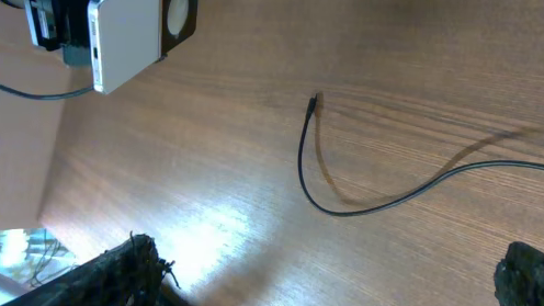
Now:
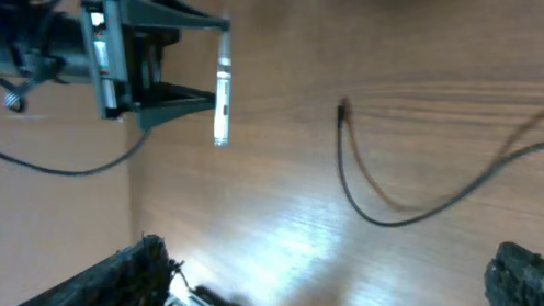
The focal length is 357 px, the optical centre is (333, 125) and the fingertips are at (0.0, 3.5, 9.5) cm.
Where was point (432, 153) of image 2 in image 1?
[388, 156]
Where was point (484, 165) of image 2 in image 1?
[430, 174]
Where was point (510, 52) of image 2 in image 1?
[472, 84]
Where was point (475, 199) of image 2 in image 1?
[415, 202]
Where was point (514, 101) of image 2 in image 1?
[467, 125]
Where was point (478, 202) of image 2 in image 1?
[417, 205]
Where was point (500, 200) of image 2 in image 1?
[436, 206]
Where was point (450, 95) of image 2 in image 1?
[415, 110]
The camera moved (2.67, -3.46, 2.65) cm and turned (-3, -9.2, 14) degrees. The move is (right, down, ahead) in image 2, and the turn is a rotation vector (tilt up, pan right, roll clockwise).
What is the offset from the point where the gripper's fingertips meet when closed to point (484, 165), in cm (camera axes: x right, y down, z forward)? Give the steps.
In image 1: (430, 174)
Lens distortion: small
Without the rotation = (430, 174) rotated by (3, 9.2, -14) degrees = (501, 124)
Shift in y = 124 - 165 = -41 px
Pixels from centre = 124 - 125 = -1 px
Depth = (focal length × move down - pixels from centre × move ahead) / shift = (357 × (-3.46) - (-1) × 2.65) / (-41) = (-1235.22 - (-2.65)) / (-41) = -1232.57 / (-41) = 30.1 cm
Right of the camera = (x - centre x) × depth / focal length = (484 - 333) × 30.1 / 357 = 12.7 cm
Down from the camera = (y - centre y) × depth / focal length = (165 - 125) × 30.1 / 357 = 3.4 cm
Offset = (right, down, depth) - fingertips = (12.7, 3.4, 30.1) - (0.0, 3.5, 9.5) = (12.7, -0.1, 20.6) cm
Is that point where the fingertips would close? no
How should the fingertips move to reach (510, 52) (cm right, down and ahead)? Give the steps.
In image 1: (472, 84)
Lens distortion: small
Without the rotation = (472, 84) rotated by (3, 9.2, -14) degrees = (526, 18)
Shift in y = 18 - 52 = -34 px
Pixels from centre = 18 - 125 = -107 px
Depth = (focal length × move down - pixels from centre × move ahead) / shift = (357 × (-3.46) - (-107) × 2.65) / (-34) = (-1235.22 - (-283.55)) / (-34) = -951.67 / (-34) = 28.0 cm
Right of the camera ≈ 14.0 cm
Down from the camera ≈ -5.9 cm
Offset = (right, down, depth) - fingertips = (14.0, -5.9, 28.0) - (0.0, 3.5, 9.5) = (14.0, -9.4, 18.5) cm
Is that point where the fingertips would close? no
